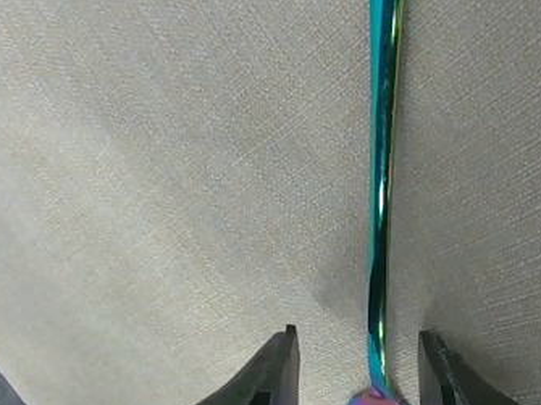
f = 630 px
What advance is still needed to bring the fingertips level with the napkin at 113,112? About 0.056 metres.
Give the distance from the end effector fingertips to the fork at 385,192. About 0.038 metres.
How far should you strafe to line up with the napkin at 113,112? Left 0.064 metres.
